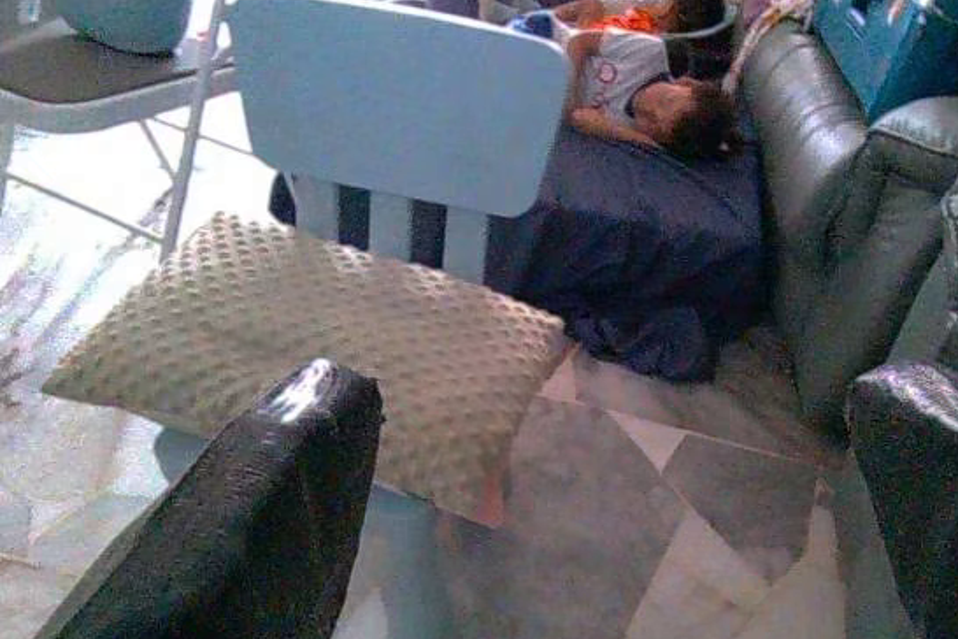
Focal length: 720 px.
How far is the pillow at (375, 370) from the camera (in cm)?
70.1
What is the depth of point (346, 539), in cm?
9.2
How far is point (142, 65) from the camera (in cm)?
108.5
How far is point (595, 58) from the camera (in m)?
1.47
